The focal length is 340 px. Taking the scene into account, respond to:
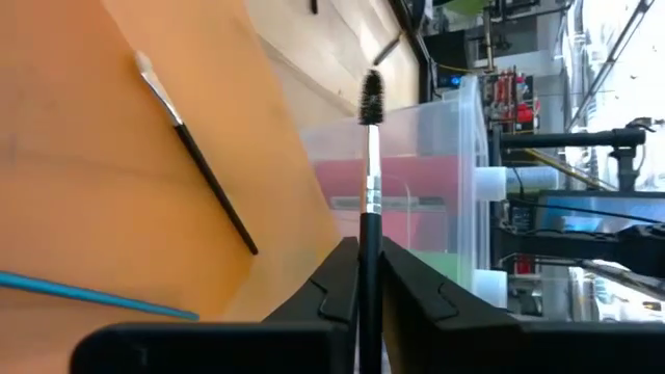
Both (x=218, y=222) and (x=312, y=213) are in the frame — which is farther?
(x=312, y=213)

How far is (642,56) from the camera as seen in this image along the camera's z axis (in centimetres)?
372.9

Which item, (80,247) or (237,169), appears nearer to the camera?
(80,247)

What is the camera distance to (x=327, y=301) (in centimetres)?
6.4

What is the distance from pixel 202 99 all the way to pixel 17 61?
8.9 cm

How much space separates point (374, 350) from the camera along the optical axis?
80 mm

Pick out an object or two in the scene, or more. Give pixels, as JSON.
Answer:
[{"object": "black-bristled paintbrush", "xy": [370, 170]}]

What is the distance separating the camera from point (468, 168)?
0.610 ft

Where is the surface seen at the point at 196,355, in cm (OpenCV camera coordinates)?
(-1.5, 1.8, 3.5)

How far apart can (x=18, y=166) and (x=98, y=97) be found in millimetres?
44

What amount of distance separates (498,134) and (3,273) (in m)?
1.25

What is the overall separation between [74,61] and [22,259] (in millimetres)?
84

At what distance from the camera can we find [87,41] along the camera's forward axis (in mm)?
149

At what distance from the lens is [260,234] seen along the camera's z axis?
255 millimetres

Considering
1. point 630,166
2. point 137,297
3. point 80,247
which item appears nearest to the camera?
point 80,247

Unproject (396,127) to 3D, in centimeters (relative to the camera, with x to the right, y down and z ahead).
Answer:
(4.1, -4.2, 22.5)

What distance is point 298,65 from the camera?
1.002ft

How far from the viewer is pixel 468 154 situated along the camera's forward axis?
0.19 metres
